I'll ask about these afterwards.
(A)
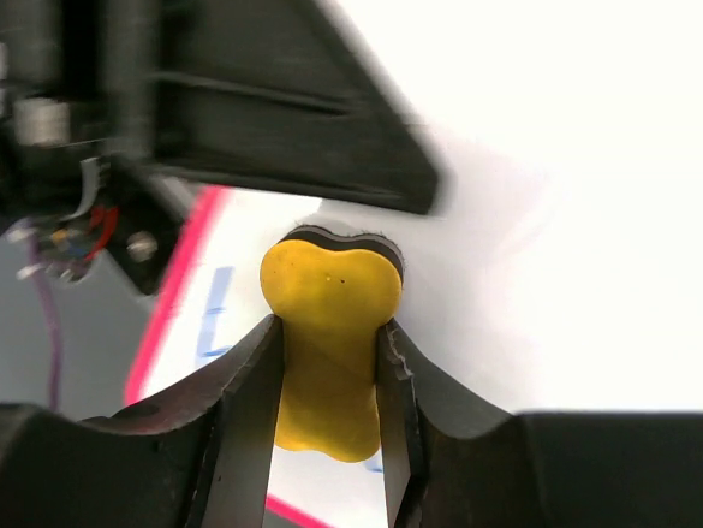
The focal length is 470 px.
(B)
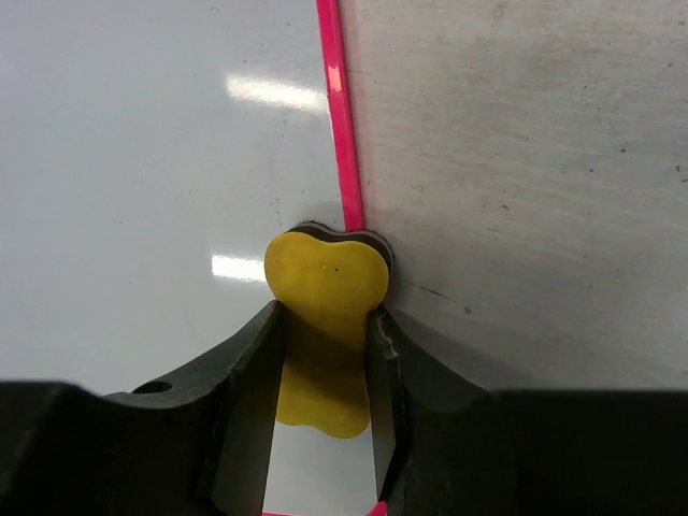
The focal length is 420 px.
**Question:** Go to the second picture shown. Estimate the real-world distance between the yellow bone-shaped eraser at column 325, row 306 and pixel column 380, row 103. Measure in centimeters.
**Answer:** about 6.7 cm

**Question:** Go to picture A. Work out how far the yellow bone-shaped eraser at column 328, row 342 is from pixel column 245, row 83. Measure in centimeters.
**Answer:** about 7.4 cm

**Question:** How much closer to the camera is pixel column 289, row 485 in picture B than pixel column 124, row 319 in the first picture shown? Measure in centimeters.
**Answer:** 13.3 cm

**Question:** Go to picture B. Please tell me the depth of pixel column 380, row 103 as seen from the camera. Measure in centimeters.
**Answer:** about 13.1 cm

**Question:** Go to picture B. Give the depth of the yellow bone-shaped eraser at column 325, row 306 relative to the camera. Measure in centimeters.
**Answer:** about 13.6 cm

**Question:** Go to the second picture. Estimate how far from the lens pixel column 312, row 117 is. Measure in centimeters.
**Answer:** about 14.7 cm

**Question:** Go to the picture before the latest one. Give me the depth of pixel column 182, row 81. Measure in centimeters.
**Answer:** about 12.0 cm

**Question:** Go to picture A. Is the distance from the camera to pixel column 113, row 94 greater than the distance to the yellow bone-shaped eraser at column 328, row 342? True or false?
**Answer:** false

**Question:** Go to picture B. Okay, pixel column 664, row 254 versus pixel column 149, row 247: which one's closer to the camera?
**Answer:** pixel column 664, row 254

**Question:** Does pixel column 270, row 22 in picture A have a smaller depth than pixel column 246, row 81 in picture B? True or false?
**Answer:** true

